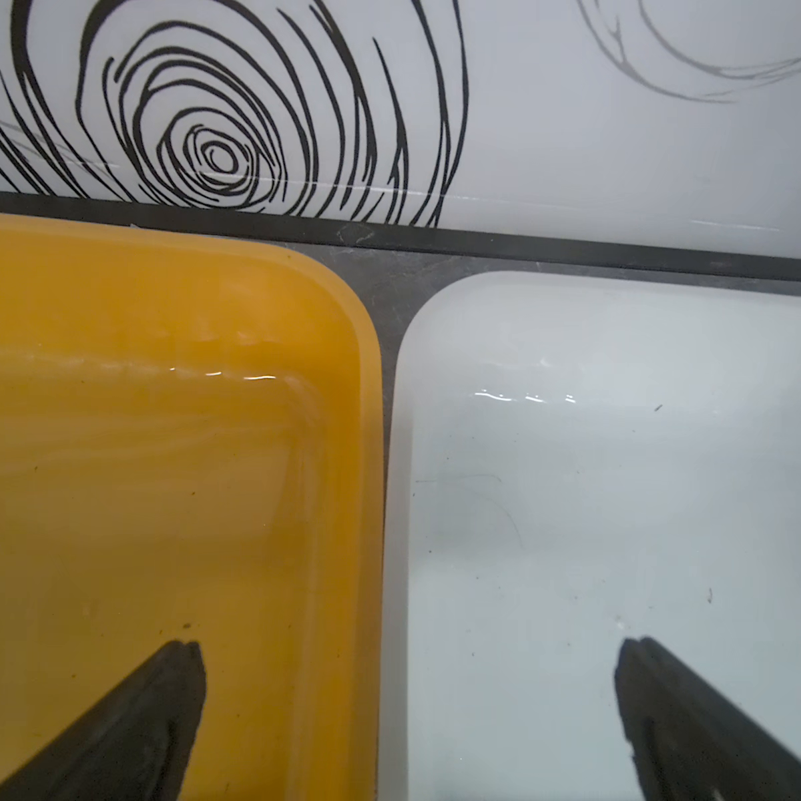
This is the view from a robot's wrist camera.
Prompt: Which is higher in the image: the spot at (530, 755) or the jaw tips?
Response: the jaw tips

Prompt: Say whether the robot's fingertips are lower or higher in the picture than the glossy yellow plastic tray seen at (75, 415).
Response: lower

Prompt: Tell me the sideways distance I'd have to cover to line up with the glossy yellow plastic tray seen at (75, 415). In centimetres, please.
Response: left: 15.4 centimetres

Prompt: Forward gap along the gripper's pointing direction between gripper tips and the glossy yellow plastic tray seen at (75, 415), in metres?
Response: 0.121 metres

